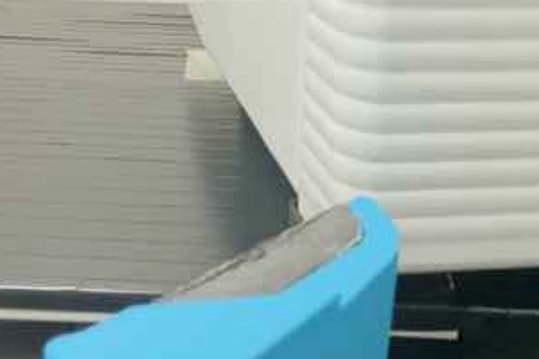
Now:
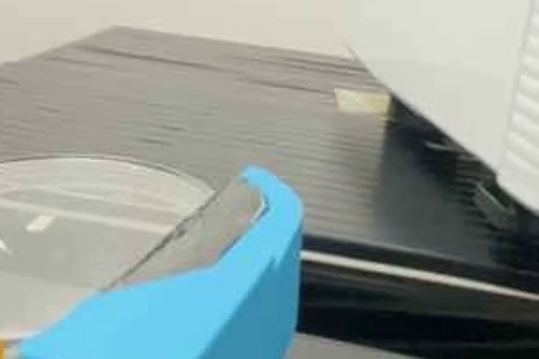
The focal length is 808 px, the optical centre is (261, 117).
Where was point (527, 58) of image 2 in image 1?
[311, 66]
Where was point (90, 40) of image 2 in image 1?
out of view
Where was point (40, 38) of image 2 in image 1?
out of view
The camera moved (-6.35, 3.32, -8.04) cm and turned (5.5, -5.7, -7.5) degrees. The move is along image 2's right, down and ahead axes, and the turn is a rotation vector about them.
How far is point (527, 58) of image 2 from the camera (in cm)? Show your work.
In image 1: (311, 66)
Lens distortion: small
With the camera's turn undone = (311, 66) rotated by (-5.5, 5.7, 7.5) degrees = (393, 156)
Parallax in x = 393 - 527 = -134 px
Pixels from centre = 393 - 261 = 132 px
Depth = (focal length * move right - pixels from centre * move ahead) / parallax = (808 * (-6.35) - 132 * (-8.04)) / (-134) = (-5130.8 - (-1061.28)) / (-134) = -4069.52 / (-134) = 30.4 cm
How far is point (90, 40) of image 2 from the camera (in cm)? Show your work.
In image 1: out of view, so can't triangulate
Depth ~ 89.1 cm
